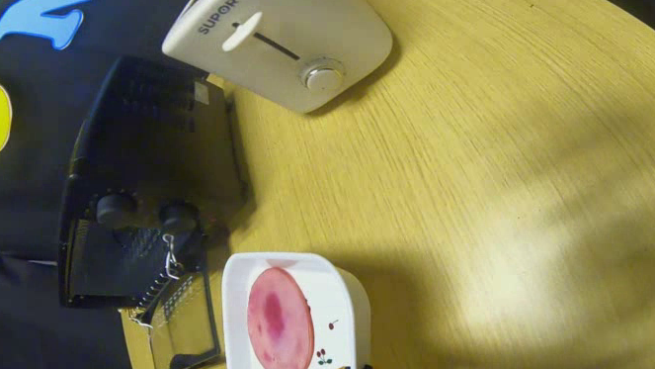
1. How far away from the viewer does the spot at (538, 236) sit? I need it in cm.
Roughly 14.8 centimetres.
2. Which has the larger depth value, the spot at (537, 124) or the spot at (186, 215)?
The spot at (186, 215).
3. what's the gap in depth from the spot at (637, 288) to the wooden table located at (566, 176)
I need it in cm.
Roughly 5.1 centimetres.
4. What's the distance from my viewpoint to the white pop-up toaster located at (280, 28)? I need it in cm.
Roughly 20.9 centimetres.
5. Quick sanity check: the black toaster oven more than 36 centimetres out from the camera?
No.
